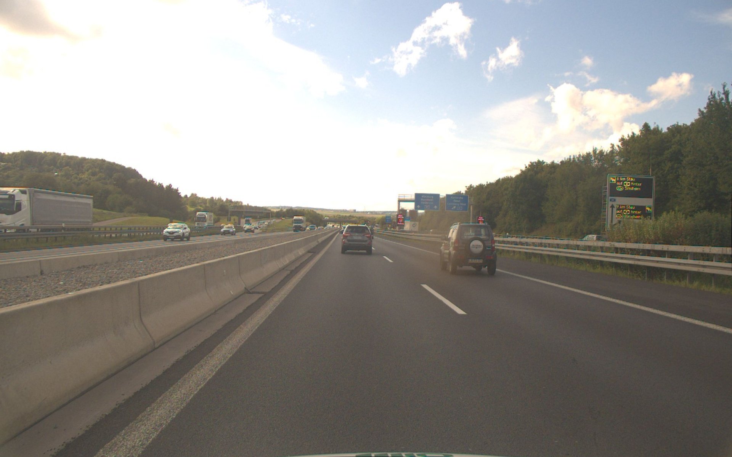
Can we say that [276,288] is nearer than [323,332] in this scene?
No

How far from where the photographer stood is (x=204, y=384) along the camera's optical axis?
19.8ft

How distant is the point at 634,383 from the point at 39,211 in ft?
182

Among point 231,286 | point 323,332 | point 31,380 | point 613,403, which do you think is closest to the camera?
point 31,380

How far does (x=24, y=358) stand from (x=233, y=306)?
289 inches

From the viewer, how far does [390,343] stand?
8.40m

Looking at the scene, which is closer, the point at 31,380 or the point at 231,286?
the point at 31,380

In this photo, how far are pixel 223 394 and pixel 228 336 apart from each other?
317 centimetres

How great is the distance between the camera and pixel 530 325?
392 inches

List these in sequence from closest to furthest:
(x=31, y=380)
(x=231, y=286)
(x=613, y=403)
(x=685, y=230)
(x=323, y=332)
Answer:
(x=31, y=380)
(x=613, y=403)
(x=323, y=332)
(x=231, y=286)
(x=685, y=230)

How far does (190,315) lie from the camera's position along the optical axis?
31.0ft

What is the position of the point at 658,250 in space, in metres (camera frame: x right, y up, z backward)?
(9.96, -0.87, -21.41)

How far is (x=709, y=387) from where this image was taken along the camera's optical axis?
6.12 m

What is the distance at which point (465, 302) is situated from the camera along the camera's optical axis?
13082 mm

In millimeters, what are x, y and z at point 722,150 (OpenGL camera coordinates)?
(30596, 6203, -53788)

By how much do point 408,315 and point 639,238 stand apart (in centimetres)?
1476

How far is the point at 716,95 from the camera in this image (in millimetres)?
56153

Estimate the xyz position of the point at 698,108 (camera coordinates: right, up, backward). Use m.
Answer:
(32.78, 11.11, -61.75)

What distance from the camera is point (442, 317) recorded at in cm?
1062

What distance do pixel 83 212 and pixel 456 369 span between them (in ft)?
205

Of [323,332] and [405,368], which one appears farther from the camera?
[323,332]

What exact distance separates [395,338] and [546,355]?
216cm

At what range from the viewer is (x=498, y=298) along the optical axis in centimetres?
1401
